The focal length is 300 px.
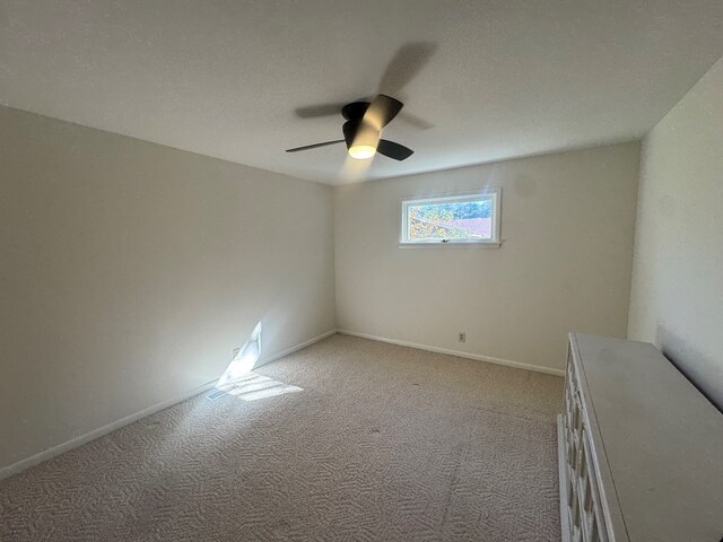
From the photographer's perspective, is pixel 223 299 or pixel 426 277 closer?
pixel 223 299

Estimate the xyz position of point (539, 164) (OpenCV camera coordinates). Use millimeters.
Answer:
(1731, -1039, 2908)

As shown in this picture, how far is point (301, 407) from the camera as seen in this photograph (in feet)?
8.18

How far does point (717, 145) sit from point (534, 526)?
195 centimetres

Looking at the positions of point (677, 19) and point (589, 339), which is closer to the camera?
point (677, 19)

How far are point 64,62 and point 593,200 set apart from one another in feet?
12.1

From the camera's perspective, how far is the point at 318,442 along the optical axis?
2059 millimetres

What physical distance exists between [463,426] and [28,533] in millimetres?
2473

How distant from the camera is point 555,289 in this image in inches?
115

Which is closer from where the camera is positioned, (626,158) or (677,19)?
(677,19)

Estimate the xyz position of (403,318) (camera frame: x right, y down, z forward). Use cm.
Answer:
(55, 62, 387)

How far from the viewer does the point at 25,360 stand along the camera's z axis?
1819mm

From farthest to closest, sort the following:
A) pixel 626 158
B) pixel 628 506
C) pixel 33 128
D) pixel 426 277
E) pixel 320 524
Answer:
pixel 426 277, pixel 626 158, pixel 33 128, pixel 320 524, pixel 628 506

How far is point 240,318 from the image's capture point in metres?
3.10

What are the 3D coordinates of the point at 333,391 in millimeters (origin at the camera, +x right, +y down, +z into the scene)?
(-255, 1108, 2752)

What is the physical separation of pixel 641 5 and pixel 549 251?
2.22 metres

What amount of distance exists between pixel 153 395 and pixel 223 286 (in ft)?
3.45

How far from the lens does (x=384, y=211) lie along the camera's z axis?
12.7 feet

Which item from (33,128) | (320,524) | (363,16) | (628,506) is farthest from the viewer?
(33,128)

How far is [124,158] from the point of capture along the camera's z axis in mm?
2199

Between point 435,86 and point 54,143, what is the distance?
2350mm

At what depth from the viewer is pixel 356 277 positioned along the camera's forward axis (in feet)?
13.8

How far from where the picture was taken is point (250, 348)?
3.22 meters
